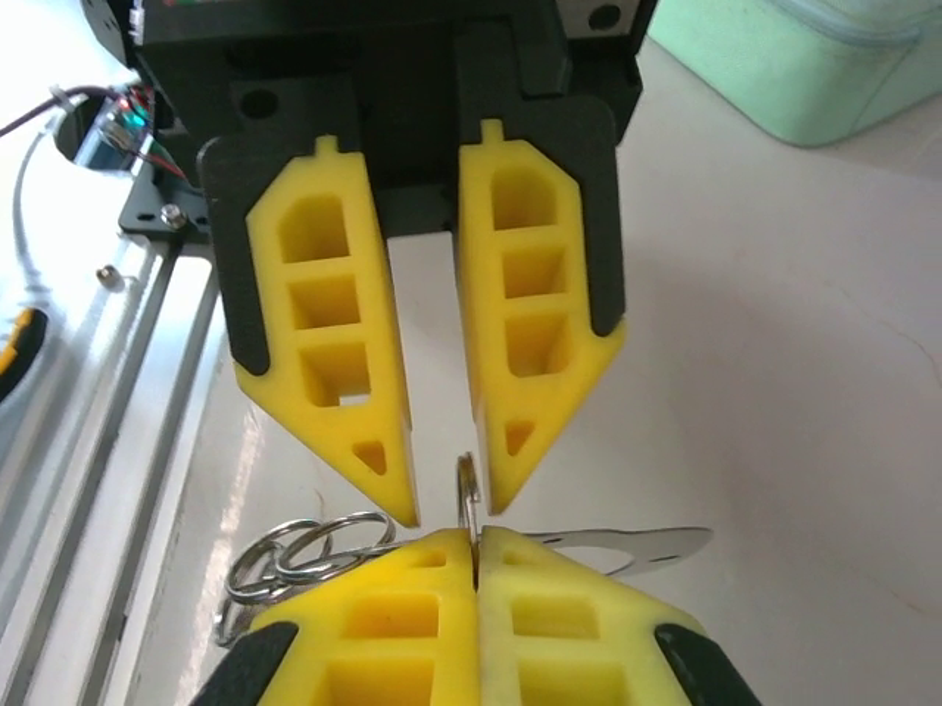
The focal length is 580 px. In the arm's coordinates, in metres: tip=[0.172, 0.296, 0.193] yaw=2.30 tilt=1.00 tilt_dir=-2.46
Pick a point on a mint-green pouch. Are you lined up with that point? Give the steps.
Mint-green pouch: pixel (819, 69)
Going straight down, the gripper lands at: (437, 641)
Offset right in the picture ≈ 0.235 m
Offset up in the picture ≈ 0.336 m
Picture right, in the arm's axes = (cos(yaw), sin(yaw)) = (cos(2.30), sin(2.30)) = (-0.666, 0.746)
Picture up, in the arm's axes = (-sin(yaw), cos(yaw)) = (-0.746, -0.666)
Move = offset right * picture right + offset up * picture up = 0.235 * (-0.666, 0.746) + 0.336 * (-0.746, -0.666) = (-0.407, -0.048) m
Goal = tip + move = (0.172, 0.296) + (-0.407, -0.048) = (-0.235, 0.248) m
Length of the move = sqrt((-0.407)^2 + (-0.048)^2) = 0.410 m
Lined up (within 0.02 m)? 0.410 >= 0.02, so no
